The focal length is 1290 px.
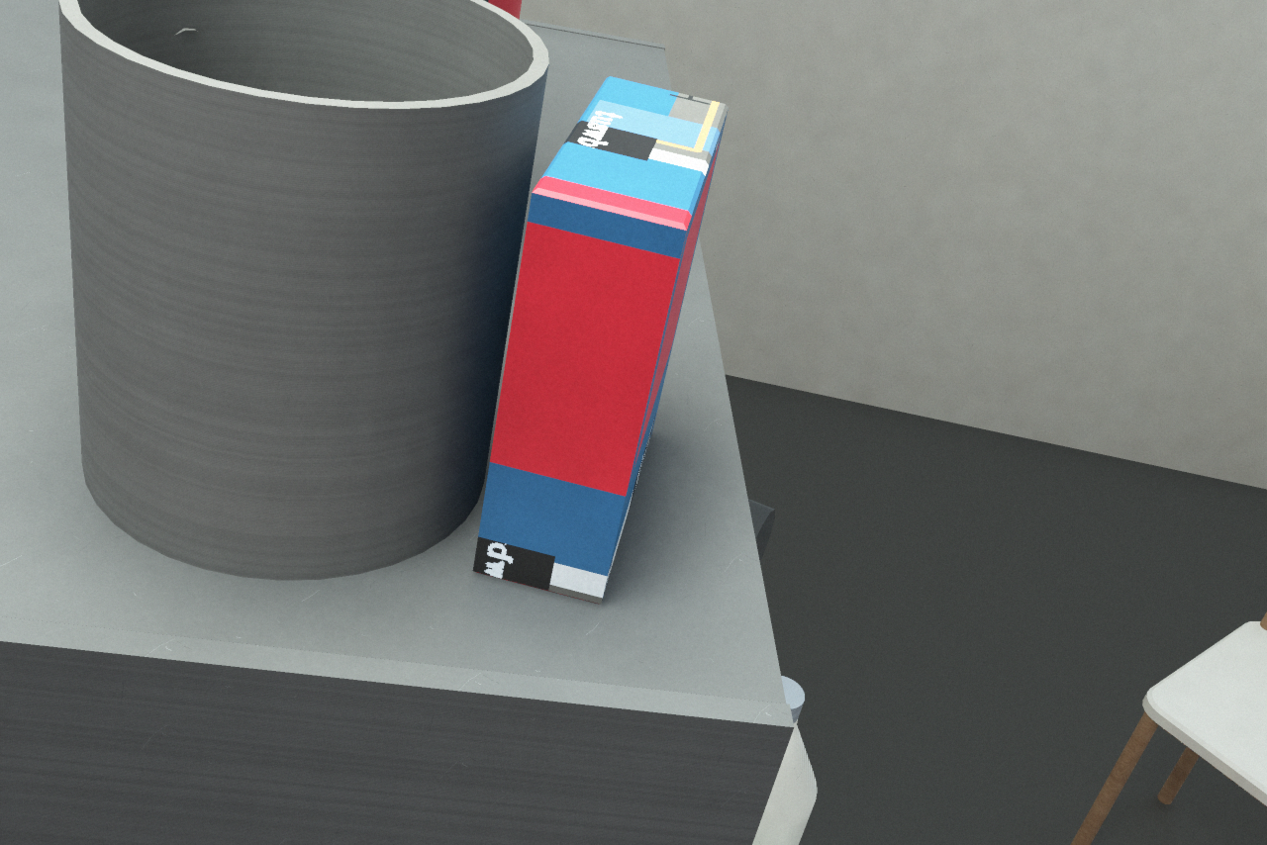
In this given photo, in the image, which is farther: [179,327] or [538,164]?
[538,164]

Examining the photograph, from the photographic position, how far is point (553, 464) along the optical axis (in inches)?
9.90

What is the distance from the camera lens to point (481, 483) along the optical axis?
29.0cm

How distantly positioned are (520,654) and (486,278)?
0.07 meters

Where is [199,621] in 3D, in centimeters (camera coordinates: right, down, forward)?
(-8.2, 3.8, 24.3)

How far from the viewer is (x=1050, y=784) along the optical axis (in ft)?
8.32

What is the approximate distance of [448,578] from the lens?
26.7 centimetres

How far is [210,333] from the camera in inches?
8.91

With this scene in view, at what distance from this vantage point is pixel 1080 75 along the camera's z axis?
313.8 centimetres

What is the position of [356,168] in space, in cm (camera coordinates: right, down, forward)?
(-4.6, -4.2, 21.2)

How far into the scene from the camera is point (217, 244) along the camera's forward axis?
0.22m

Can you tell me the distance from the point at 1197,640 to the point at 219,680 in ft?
10.34

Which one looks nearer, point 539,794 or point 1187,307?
point 539,794

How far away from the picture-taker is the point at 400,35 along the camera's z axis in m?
0.28

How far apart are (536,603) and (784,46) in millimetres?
3082

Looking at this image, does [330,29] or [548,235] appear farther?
[330,29]

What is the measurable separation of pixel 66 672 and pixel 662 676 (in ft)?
0.36
